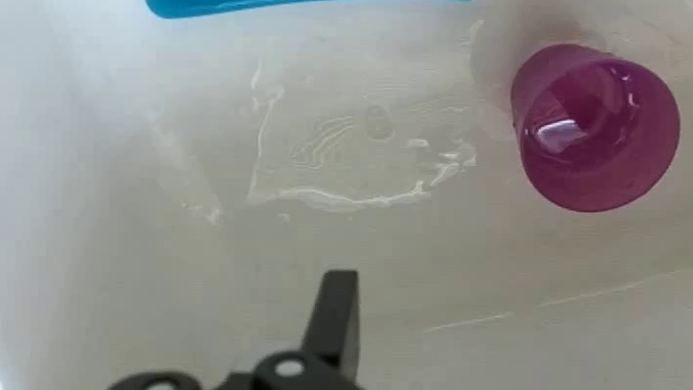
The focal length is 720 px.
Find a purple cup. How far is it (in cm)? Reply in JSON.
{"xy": [597, 125], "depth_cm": 40.7}
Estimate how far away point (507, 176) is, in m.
0.435
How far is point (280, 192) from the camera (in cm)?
43.1
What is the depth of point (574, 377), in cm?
44.8
